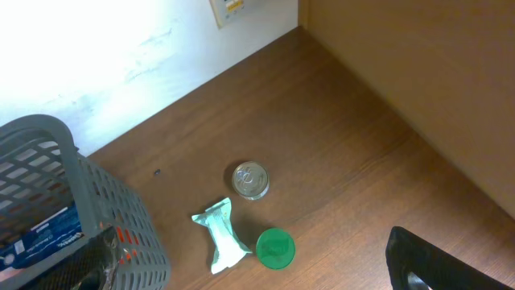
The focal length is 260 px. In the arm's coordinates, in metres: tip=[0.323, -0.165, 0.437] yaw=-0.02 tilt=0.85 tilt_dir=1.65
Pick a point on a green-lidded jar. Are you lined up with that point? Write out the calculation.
Green-lidded jar: pixel (276, 244)
Where the gripper would land, going straight down: (280, 254)
Offset right in the picture ≈ -0.006 m
Offset up in the picture ≈ 0.016 m
Picture right, in the arm's axes = (cos(yaw), sin(yaw)) = (cos(-0.02), sin(-0.02)) = (1.000, -0.020)
Picture up, in the arm's axes = (-sin(yaw), cos(yaw)) = (0.020, 1.000)
Move = offset right × picture right + offset up × picture up = -0.006 × (1.000, -0.020) + 0.016 × (0.020, 1.000) = (-0.006, 0.016) m
New position = tip + move = (0.323, -0.165) + (-0.006, 0.016) = (0.317, -0.149) m
Distance to move = √((-0.006)² + 0.016²) = 0.017 m
Lined up (within 0.02 m)? 0.017 < 0.02, so yes
